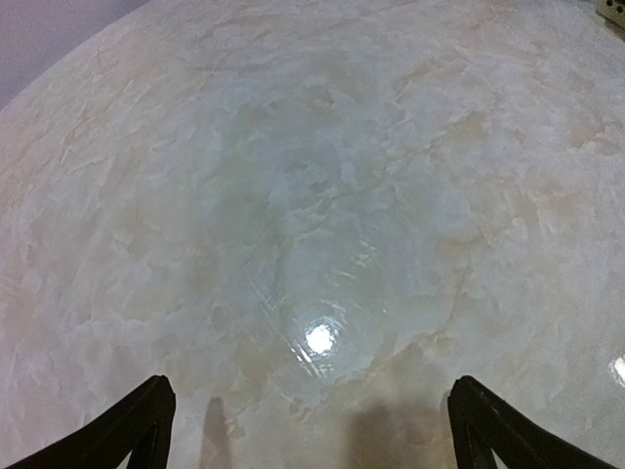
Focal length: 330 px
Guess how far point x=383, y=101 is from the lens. 18.6 cm.
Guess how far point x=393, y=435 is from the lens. 10.8 cm.
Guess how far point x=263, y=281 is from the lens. 14.4 cm.
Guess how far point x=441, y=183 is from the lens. 15.5 cm.
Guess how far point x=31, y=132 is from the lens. 24.1 cm.
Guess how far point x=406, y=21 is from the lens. 23.0 cm.
